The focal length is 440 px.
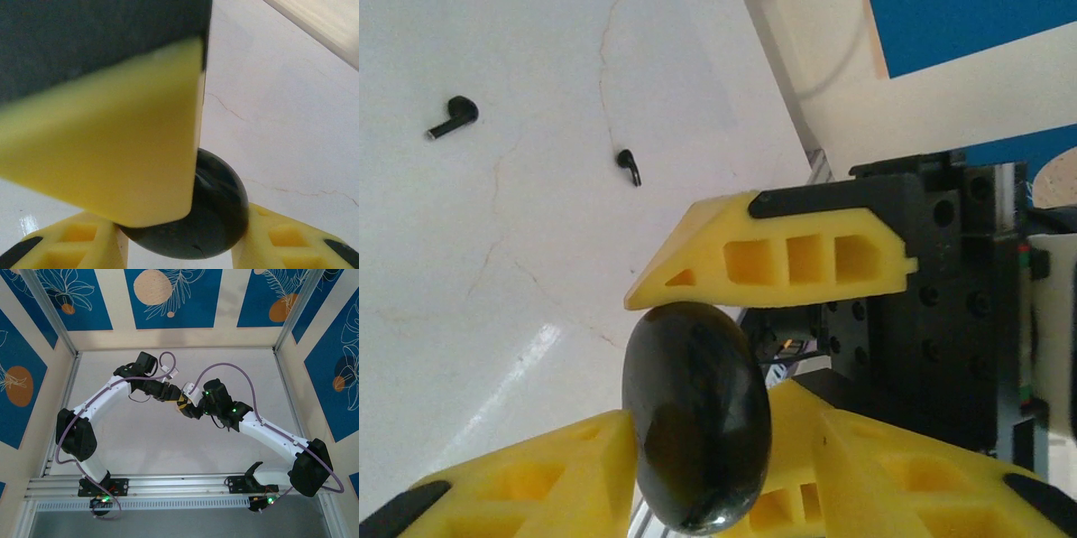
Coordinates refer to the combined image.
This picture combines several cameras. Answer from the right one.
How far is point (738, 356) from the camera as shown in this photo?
86 mm

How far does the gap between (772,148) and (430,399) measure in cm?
46.6

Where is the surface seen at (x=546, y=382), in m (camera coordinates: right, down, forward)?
(-0.118, 0.080, 0.300)

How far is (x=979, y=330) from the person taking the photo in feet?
0.344

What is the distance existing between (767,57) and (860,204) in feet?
2.029

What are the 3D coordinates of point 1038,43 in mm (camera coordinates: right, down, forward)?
(370, -258, 506)

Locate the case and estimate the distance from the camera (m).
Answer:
[696, 420], 0.080 m

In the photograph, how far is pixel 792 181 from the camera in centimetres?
61.6

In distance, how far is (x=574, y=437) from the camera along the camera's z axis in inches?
3.27

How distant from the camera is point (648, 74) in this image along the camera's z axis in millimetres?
400

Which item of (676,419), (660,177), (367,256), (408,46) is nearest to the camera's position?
(676,419)

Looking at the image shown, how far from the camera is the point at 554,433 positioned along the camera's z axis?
8.3 cm

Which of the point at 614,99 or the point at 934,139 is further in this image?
the point at 934,139

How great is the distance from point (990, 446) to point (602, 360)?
11.10 inches

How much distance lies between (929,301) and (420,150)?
0.888ft

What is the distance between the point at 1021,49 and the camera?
51.6cm

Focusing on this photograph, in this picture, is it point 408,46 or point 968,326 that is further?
point 408,46

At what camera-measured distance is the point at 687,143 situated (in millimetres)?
437
